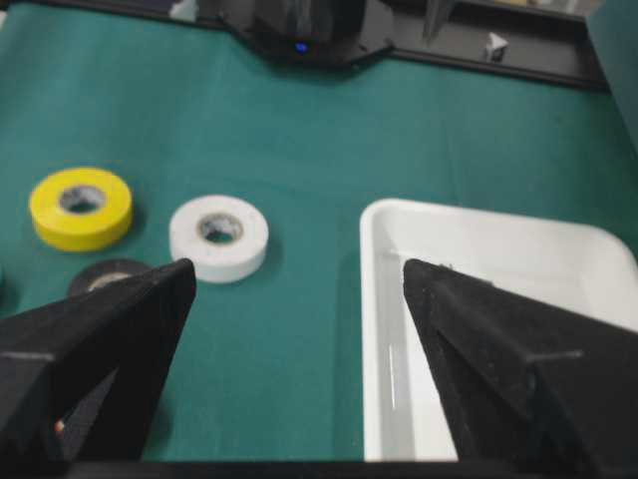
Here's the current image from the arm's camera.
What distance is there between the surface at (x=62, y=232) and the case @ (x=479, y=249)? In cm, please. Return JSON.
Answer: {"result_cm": 32.0}
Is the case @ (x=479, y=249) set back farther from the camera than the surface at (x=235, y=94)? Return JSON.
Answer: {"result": false}
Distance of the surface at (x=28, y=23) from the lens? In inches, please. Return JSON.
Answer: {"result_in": 26.5}
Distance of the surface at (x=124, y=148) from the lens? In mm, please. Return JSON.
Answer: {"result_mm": 562}
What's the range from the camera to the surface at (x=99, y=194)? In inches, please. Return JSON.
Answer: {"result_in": 19.8}
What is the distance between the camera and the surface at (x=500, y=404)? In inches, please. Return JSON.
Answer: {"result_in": 4.7}
